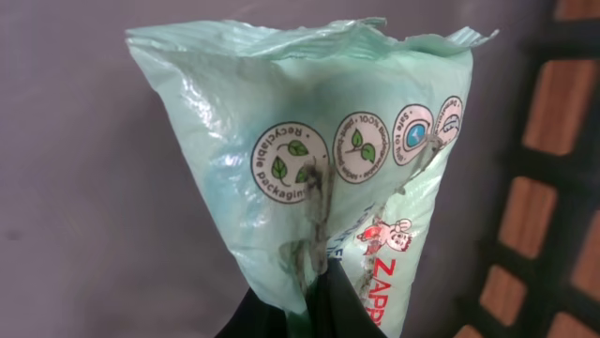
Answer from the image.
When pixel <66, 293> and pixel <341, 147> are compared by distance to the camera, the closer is pixel <341, 147>.
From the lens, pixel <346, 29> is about 69 millimetres away.
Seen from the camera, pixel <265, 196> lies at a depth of 66 millimetres.
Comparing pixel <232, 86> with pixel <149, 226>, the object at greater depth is pixel <149, 226>.
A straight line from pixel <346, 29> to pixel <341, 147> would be 27 millimetres long.
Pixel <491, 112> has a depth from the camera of 99 millimetres.
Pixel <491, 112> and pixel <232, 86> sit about 85 millimetres from each other.
